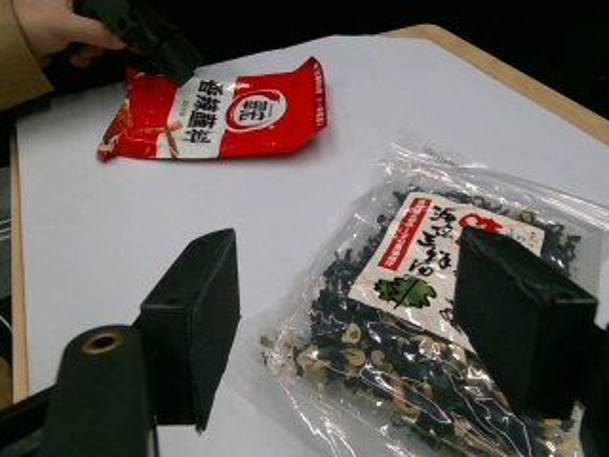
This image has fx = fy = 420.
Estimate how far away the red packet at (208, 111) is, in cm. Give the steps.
True size ≈ 20.4 cm
Opposite edges: (114, 117), (325, 104)
Size in the image = sqrt((325 - 114)^2 + (117 - 104)^2) = 211 px
Distance = focal length * true size / size in the image = 420 * 20.4 / 211 = 40.6 cm
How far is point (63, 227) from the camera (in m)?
0.33
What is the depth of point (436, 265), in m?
0.27
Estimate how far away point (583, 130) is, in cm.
42.9
